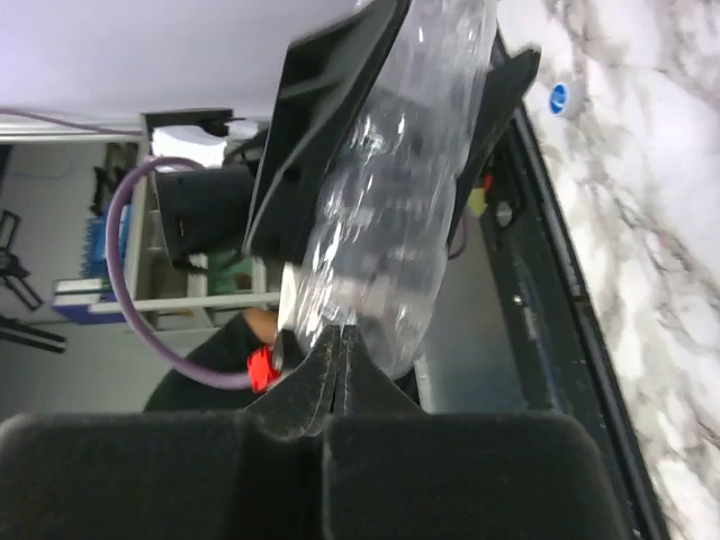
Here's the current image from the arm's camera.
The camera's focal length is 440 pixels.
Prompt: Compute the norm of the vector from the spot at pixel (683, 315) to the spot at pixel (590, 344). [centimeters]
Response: 11.1

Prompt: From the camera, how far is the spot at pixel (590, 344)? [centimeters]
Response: 39.5

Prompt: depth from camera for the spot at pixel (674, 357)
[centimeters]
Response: 30.0

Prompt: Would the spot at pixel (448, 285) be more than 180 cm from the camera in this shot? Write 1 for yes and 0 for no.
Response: 0

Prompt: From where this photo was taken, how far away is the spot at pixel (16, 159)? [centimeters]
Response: 275.7

